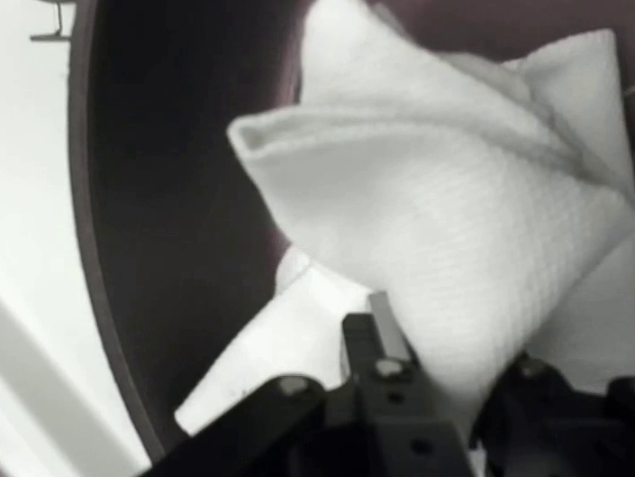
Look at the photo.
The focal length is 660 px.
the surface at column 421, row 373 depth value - 4.8 inches
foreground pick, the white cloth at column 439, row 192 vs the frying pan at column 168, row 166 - The white cloth
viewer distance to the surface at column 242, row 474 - 3.8 inches
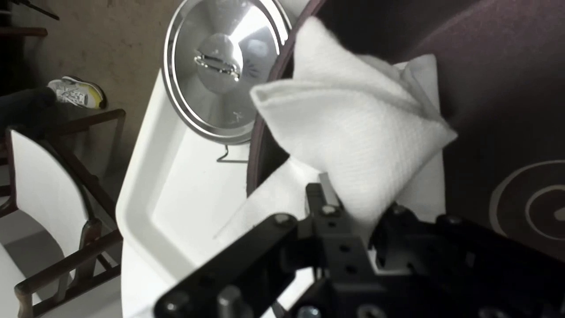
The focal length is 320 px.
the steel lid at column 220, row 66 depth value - 8.1 inches
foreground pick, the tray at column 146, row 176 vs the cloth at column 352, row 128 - The cloth
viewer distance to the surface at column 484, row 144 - 6.9 inches
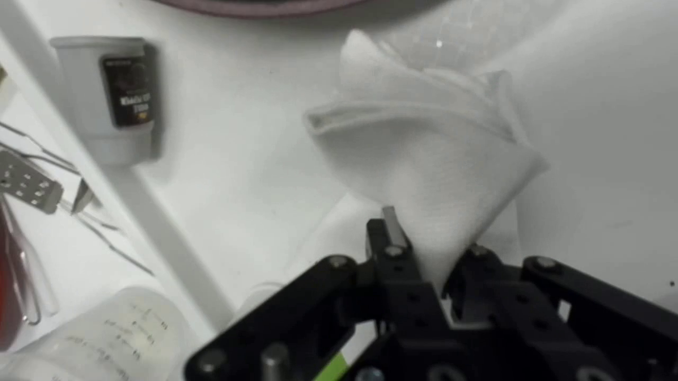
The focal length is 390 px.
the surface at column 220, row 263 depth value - 10.4 inches
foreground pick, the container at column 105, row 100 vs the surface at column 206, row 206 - The container at column 105, row 100
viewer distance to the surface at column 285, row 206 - 9.6 inches
